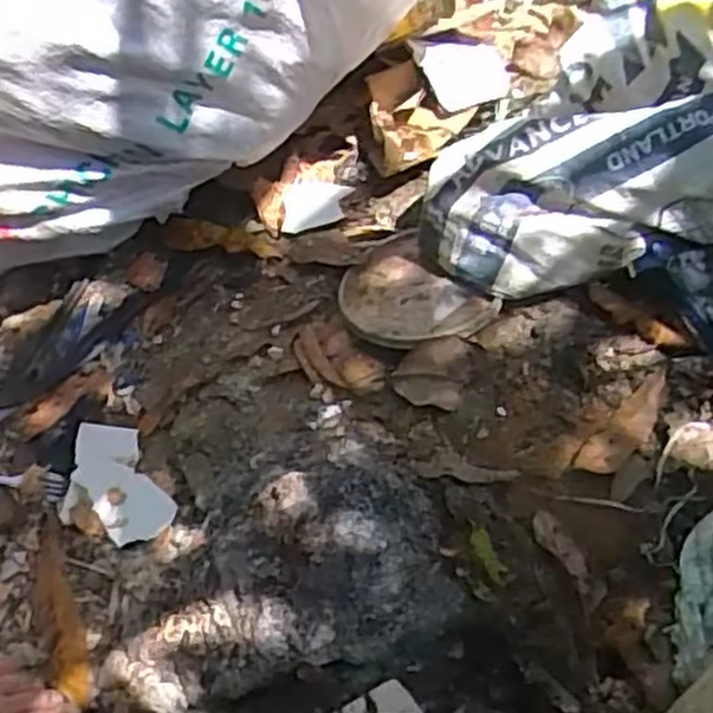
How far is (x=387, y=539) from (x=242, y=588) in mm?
111

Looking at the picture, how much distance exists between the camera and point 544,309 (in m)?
0.75

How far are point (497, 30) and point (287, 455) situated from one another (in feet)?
1.90

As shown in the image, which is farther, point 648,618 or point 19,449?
point 19,449

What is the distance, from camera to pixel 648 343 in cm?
70.7

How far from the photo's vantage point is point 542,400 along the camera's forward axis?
27.43 inches

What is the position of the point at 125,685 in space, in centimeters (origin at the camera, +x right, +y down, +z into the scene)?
(-17.3, 24.6, 64.3)

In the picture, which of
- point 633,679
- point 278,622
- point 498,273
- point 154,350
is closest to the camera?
point 633,679

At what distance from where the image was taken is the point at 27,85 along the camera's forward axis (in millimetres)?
666

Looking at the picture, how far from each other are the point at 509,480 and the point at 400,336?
163mm

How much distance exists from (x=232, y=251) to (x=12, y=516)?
1.052 feet

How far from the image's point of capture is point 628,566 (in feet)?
1.95

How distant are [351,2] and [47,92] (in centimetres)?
28.5

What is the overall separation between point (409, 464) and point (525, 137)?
29.0 centimetres

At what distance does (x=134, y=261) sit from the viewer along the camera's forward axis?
2.873ft

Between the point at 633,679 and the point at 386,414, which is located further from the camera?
the point at 386,414

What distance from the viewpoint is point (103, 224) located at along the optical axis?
0.81 m

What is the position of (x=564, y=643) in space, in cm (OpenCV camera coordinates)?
(13.9, 19.3, 58.0)

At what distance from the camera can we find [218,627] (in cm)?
61.9

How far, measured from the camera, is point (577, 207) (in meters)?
0.72

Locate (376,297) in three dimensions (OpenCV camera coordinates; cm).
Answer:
(1.8, -5.4, 79.3)

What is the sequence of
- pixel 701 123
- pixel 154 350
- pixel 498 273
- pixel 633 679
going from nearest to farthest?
pixel 633 679 → pixel 701 123 → pixel 498 273 → pixel 154 350

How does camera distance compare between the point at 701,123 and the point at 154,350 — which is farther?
the point at 154,350
